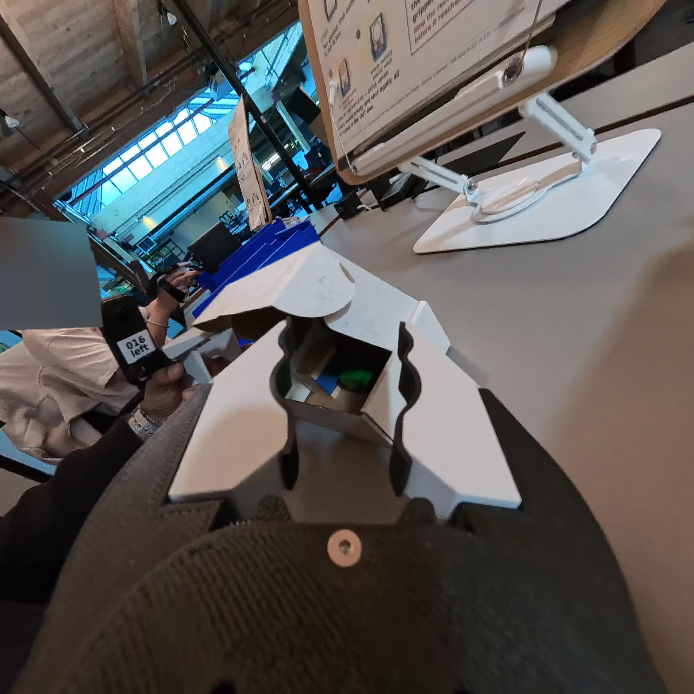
Q1. From the camera's point of view, is the point at column 595, row 320 more than 50 cm away?
A1. No

Q2. Which is at a greater distance from the camera, the point at column 219, row 475 or the point at column 345, row 179? Tell me briefly.
A2. The farther one is the point at column 345, row 179.

Q3. Less than 2 cm between the lens and the point at column 102, row 562?
A3. No

